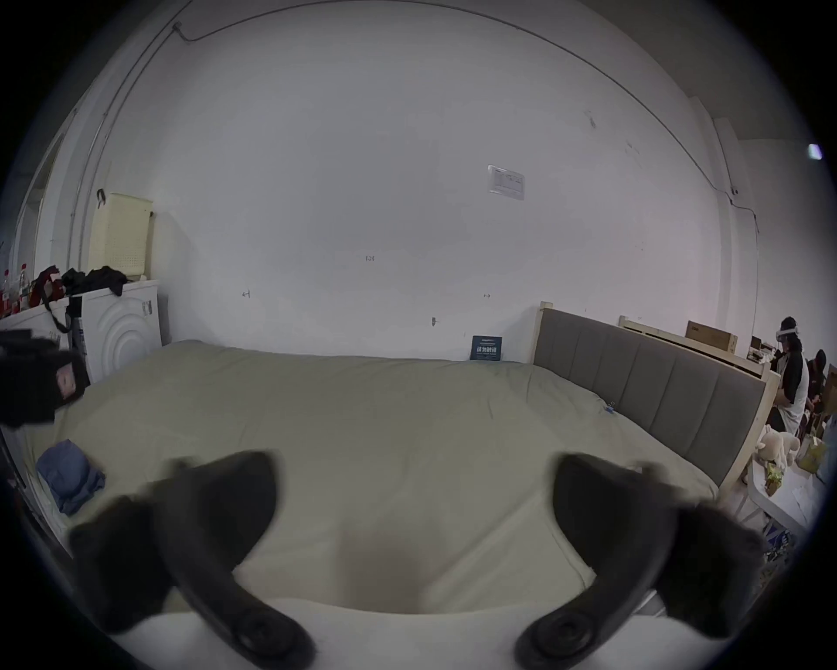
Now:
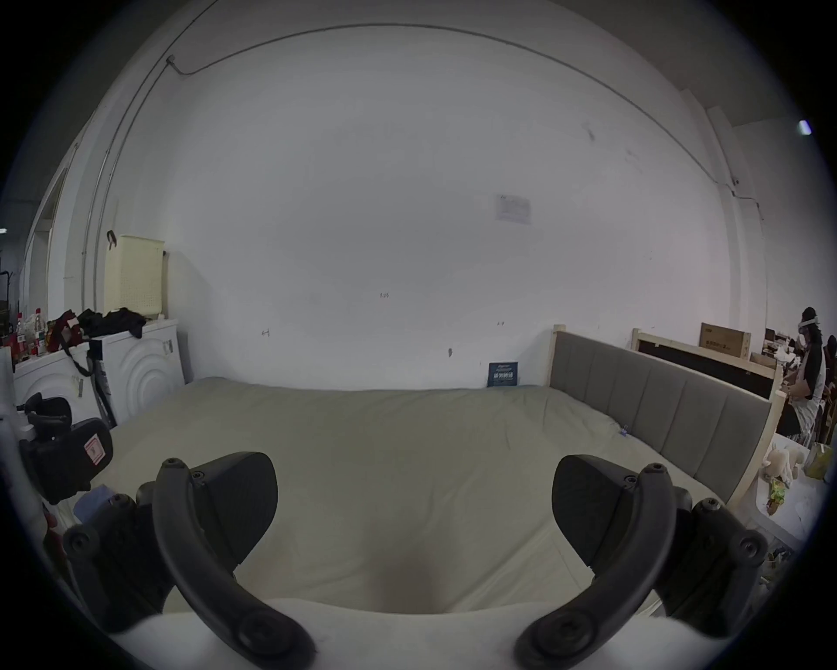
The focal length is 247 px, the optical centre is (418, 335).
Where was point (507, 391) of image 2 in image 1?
[490, 365]
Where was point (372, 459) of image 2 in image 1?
[345, 419]
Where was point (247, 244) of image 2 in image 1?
[234, 204]
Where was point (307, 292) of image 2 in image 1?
[291, 252]
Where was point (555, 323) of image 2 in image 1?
[542, 301]
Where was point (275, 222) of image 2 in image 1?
[264, 182]
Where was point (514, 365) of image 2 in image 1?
[498, 340]
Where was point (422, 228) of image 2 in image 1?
[413, 195]
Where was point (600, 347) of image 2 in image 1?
[587, 324]
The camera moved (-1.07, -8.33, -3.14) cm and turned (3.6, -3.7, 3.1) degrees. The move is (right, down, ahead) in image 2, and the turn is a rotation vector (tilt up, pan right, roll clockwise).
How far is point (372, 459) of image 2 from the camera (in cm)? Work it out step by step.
Match in image 1: (345, 419)
Lens distortion: too large to triangulate
Estimated depth ≈ 64.0 cm
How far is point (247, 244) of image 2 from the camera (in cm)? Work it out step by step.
Match in image 1: (234, 204)
Lens distortion: too large to triangulate
Estimated depth ≈ 106.3 cm
